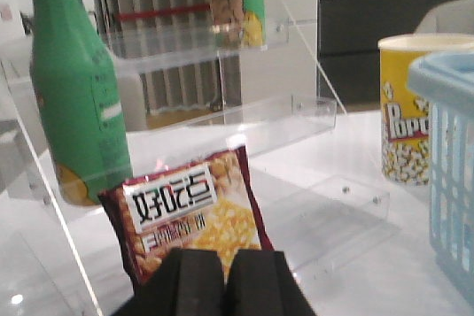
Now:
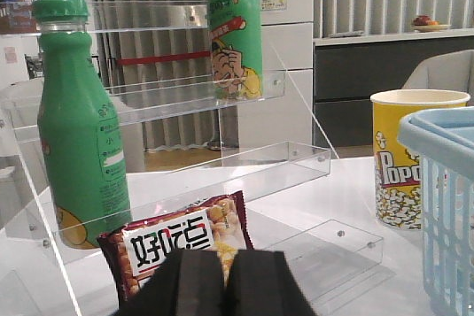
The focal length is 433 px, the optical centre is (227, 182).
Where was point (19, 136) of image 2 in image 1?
[13, 90]
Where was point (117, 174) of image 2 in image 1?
[115, 128]
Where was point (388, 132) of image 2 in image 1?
[396, 81]
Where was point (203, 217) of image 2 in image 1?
[205, 173]
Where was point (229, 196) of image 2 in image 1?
[231, 152]
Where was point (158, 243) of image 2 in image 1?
[160, 200]
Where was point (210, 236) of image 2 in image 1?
[213, 193]
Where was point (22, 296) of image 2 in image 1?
[27, 255]
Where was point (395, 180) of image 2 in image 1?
[402, 133]
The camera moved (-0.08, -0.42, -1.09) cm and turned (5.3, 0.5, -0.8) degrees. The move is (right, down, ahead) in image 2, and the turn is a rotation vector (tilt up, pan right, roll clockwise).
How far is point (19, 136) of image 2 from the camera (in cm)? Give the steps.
Same point in image 1: (13, 90)
Lens distortion: small
Without the rotation = (13, 90) rotated by (-5.3, -0.5, 0.8) degrees = (13, 128)
Parallax in y = 128 - 136 = -8 px, too small to triangulate
Estimated depth: about 40.1 cm
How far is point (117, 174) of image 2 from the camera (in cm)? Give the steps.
Same point in image 1: (115, 128)
Lens distortion: small
Without the rotation = (115, 128) rotated by (-5.3, -0.5, 0.8) degrees = (112, 167)
Parallax in y = 167 - 174 = -7 px, too small to triangulate
Estimated depth: about 37.6 cm
